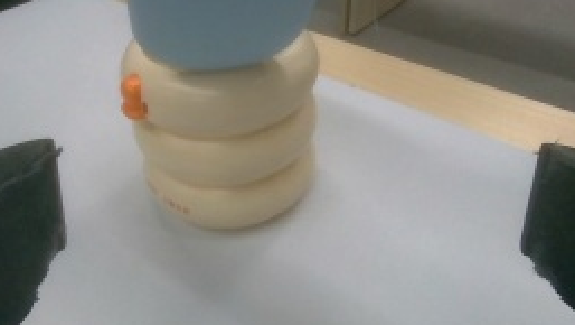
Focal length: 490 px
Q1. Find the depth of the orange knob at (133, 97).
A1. 22.5 cm.

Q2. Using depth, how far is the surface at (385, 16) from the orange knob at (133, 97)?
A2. 197.9 cm.

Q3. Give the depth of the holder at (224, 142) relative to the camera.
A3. 23.5 cm.

